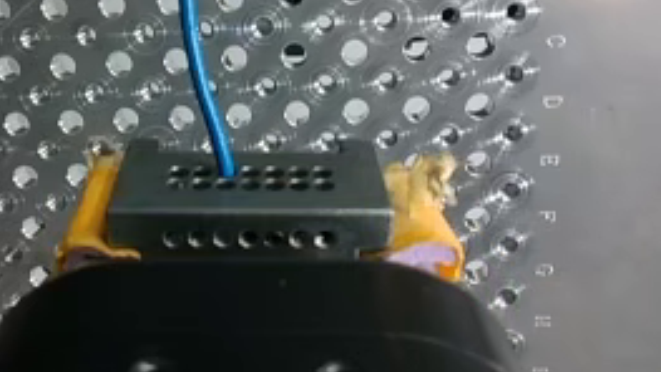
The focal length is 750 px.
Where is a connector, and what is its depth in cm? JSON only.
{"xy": [242, 192], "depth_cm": 11.5}
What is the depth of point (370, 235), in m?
0.113
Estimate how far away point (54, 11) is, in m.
0.257
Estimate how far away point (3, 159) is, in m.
0.275
